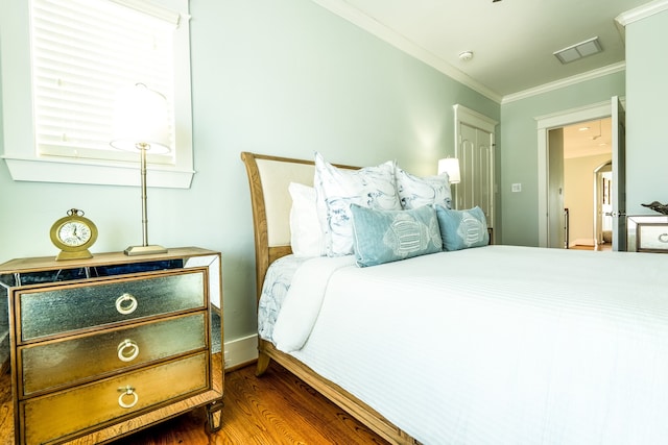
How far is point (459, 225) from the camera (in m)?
1.86
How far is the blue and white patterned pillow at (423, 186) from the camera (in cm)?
197.9
